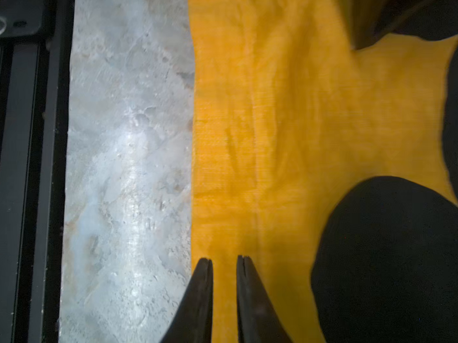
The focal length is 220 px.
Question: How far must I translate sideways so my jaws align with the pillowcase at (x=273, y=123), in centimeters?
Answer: 3.7 centimeters right

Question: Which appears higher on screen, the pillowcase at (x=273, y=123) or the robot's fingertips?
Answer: the pillowcase at (x=273, y=123)

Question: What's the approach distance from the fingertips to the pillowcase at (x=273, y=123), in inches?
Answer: 3.0 inches

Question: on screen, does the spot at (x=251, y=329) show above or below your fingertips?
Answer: below

